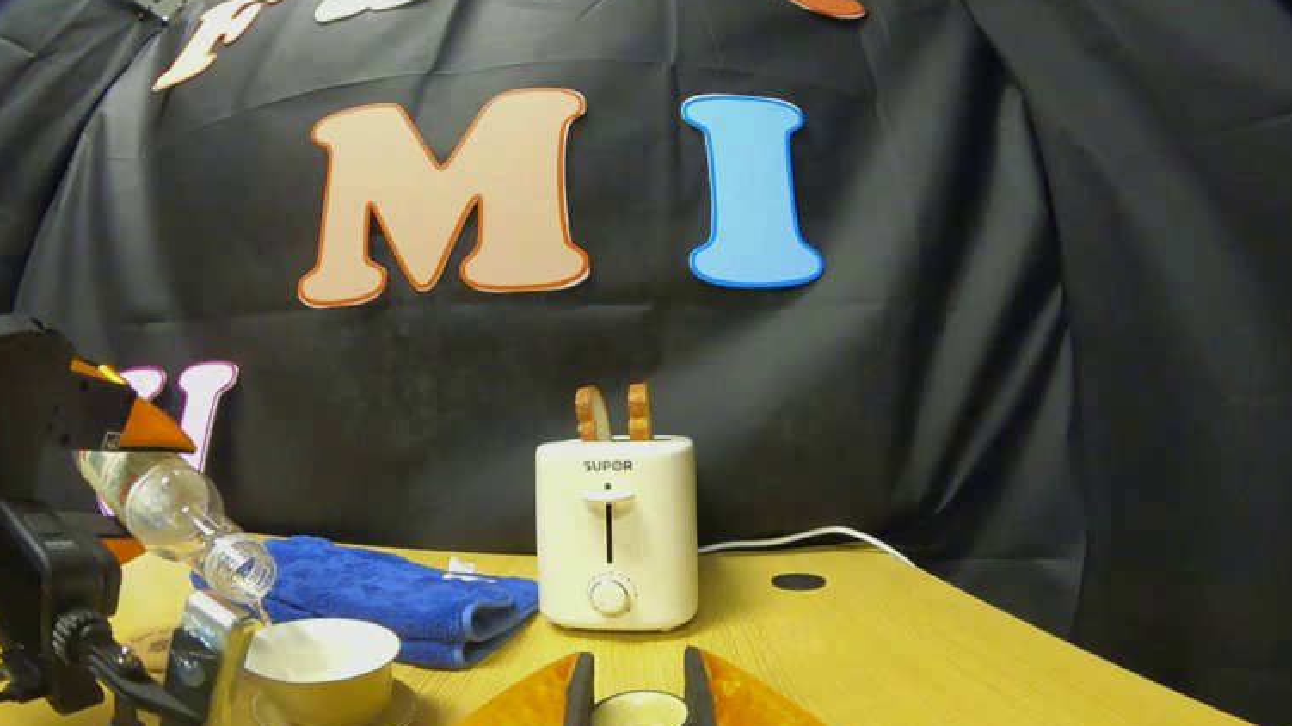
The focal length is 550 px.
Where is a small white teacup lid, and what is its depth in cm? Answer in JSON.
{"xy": [639, 718], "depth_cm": 11.8}
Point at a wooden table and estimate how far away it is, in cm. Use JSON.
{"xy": [955, 699], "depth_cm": 24.8}
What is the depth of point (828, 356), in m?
0.63
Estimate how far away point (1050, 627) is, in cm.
49.2
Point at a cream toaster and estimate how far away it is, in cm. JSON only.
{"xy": [616, 532], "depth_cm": 41.0}
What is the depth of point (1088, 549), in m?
0.48
